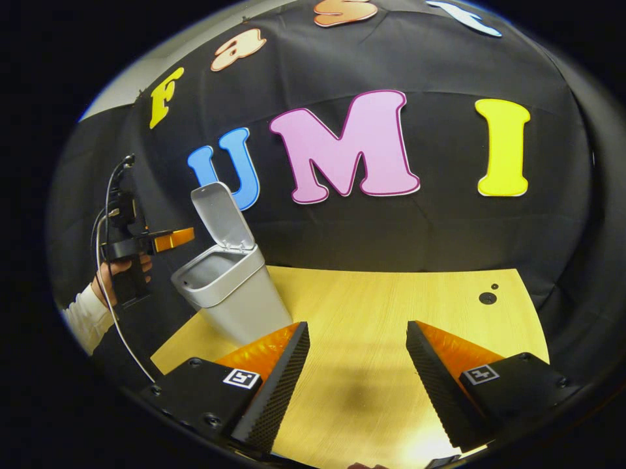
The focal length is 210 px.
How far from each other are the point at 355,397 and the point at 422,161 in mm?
620

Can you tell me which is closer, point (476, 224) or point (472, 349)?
point (472, 349)

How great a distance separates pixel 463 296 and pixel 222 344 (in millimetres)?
774

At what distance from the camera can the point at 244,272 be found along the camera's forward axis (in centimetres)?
44.0

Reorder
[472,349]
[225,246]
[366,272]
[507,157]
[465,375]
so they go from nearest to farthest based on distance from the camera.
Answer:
1. [465,375]
2. [472,349]
3. [507,157]
4. [225,246]
5. [366,272]

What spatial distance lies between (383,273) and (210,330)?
689 mm

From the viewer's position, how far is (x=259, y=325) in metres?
0.48

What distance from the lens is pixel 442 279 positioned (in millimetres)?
550

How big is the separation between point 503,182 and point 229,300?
0.70 meters

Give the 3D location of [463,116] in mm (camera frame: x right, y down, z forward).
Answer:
(307, -299, 292)

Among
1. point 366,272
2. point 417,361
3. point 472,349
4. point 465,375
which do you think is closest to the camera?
point 465,375

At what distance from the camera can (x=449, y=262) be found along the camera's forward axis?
0.54 meters

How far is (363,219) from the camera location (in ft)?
1.92

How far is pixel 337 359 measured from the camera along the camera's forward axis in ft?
1.38

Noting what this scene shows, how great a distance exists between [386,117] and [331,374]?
68.6 centimetres

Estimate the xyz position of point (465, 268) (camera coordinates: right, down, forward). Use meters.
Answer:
(0.478, 0.123, 0.522)

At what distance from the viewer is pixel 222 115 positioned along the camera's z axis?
0.57 m

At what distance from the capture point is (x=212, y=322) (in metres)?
0.47

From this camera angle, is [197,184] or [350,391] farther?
[197,184]

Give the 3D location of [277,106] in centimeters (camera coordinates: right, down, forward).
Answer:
(-11.7, -40.9, 48.3)

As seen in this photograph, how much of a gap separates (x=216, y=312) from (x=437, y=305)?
22.02 inches

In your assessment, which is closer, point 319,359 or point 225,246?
point 319,359

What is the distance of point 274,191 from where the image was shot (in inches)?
26.16
